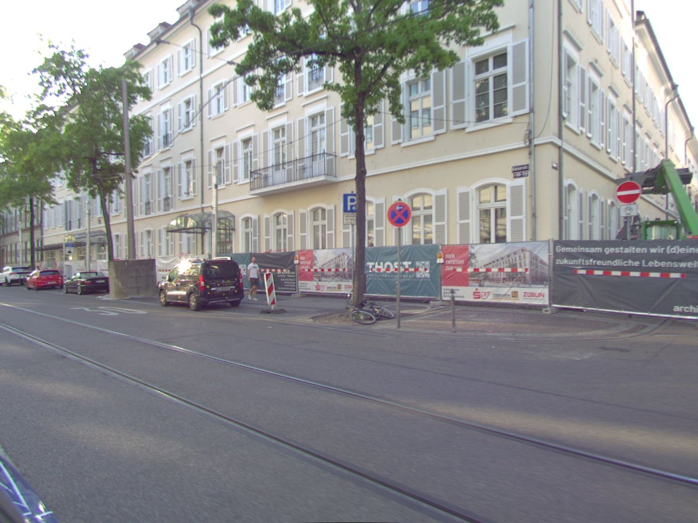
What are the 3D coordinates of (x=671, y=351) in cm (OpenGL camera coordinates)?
(527, -144, -707)

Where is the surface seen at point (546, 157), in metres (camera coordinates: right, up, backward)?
(5.72, 2.94, -12.57)

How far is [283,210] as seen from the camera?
2070 centimetres

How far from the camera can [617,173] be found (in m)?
18.8

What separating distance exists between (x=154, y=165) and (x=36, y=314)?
59.7 ft

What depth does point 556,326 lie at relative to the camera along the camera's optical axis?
386 inches

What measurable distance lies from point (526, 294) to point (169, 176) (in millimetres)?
24145

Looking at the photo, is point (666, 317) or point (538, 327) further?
point (666, 317)

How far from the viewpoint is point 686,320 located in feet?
35.0

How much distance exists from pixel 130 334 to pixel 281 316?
4.39 meters

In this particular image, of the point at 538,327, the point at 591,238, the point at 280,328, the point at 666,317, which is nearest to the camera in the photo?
the point at 538,327

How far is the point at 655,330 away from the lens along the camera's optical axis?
9533 mm

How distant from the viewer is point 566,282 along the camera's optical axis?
1160 centimetres

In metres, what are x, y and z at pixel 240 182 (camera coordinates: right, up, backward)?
(-5.78, 4.10, -23.18)

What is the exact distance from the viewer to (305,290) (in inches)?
730

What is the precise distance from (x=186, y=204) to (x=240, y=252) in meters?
6.55

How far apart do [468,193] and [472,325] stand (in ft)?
18.4

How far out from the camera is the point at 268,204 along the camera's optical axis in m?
21.5

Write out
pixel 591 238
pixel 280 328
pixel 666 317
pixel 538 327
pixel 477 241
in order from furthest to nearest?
pixel 591 238, pixel 477 241, pixel 666 317, pixel 280 328, pixel 538 327

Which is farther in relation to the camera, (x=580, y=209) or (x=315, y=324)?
(x=580, y=209)

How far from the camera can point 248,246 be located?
75.6 feet

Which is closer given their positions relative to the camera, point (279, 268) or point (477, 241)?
point (477, 241)

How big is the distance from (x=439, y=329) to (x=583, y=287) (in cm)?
451
